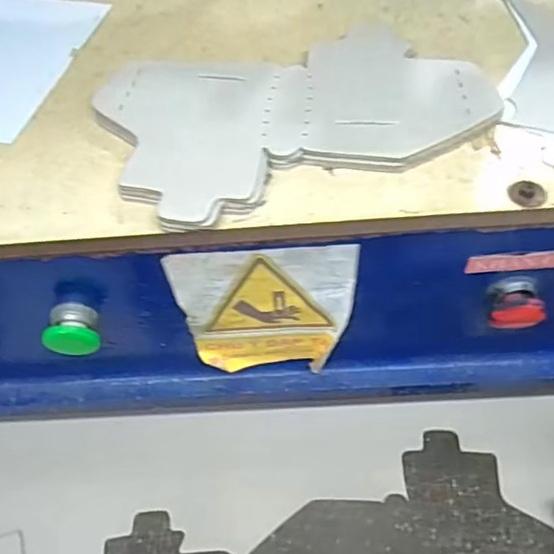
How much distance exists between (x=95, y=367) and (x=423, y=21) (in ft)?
1.37

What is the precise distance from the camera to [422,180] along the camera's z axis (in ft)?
1.27

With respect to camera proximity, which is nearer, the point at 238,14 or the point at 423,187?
the point at 423,187

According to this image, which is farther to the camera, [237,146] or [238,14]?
[238,14]

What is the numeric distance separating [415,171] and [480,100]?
7.5 centimetres

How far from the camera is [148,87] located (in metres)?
0.45

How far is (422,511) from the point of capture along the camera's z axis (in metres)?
0.57

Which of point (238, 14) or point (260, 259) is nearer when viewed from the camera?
point (260, 259)

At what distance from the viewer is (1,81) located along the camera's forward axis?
47.9 cm

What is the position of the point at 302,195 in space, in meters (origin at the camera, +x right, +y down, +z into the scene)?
(0.017, -0.055, 0.387)

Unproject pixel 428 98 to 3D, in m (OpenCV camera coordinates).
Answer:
(0.110, -0.129, 0.413)

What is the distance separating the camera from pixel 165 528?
22.75 inches

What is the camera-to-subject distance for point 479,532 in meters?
0.56

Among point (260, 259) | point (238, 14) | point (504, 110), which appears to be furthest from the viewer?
point (238, 14)

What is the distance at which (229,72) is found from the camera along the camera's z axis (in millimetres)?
451

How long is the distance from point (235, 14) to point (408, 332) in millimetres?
331

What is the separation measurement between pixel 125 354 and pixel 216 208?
7.45 inches

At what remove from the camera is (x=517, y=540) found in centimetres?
54.7

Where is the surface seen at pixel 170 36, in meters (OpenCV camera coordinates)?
(-0.093, -0.211, 0.501)

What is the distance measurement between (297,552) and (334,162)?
0.39 m

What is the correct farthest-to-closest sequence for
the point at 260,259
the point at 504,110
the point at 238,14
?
the point at 238,14 > the point at 504,110 > the point at 260,259

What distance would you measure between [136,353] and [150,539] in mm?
214

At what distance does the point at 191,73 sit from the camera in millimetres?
457
